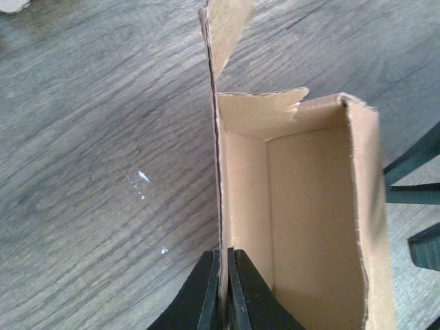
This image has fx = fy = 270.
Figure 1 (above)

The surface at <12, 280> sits 8.1 in from the camera.
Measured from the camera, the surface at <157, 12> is 9.4 in away.
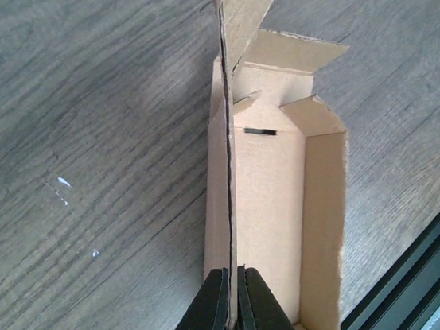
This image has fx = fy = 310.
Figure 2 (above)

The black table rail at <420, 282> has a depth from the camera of 11.5 in.
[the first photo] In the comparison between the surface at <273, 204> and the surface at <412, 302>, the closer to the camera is the surface at <273, 204>.
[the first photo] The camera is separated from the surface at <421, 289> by 9.7 in.
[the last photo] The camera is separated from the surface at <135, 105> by 10.6 in.
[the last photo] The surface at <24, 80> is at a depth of 10.2 in.
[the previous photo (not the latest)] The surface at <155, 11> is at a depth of 9.4 in.
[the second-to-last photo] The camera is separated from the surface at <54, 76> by 8.8 in.
